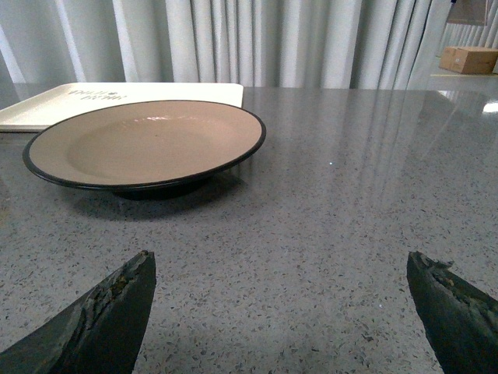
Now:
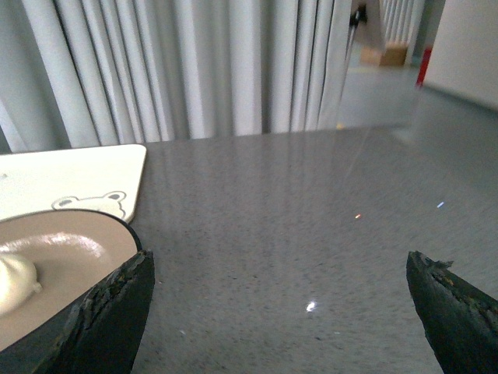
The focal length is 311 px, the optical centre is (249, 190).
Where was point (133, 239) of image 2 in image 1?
[249, 122]
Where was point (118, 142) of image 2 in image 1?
[215, 84]
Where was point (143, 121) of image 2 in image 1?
[240, 65]
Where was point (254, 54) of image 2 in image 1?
[355, 4]
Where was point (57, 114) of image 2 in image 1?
[167, 54]
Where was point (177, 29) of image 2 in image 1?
out of view
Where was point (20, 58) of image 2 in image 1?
out of view
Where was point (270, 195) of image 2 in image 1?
[359, 130]
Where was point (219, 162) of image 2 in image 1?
[308, 106]
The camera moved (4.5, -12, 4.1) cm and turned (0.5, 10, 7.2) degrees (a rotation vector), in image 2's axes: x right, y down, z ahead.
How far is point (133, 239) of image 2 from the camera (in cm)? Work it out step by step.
Match in image 1: (249, 122)
Lens distortion: small
Without the rotation = (249, 122) rotated by (-0.5, -10, -7.2) degrees = (186, 128)
Parallax in y = 128 - 239 = -111 px
Pixels from centre = 128 - 190 = -62 px
Depth = (focal length * move down - pixels from centre * move ahead) / parallax = (311 * (-12) - (-62) * 4.1) / (-111) = (-3732 - (-254.2)) / (-111) = -3477.8 / (-111) = 31.3 cm
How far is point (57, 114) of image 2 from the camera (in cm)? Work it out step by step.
Match in image 1: (167, 54)
Lens distortion: small
Without the rotation = (167, 54) rotated by (-0.5, -10, -7.2) degrees = (88, 63)
Parallax in y = 63 - 114 = -51 px
Pixels from centre = 63 - 190 = -127 px
Depth = (focal length * move down - pixels from centre * move ahead) / parallax = (311 * (-12) - (-127) * 4.1) / (-51) = (-3732 - (-520.7)) / (-51) = -3211.3 / (-51) = 63.0 cm
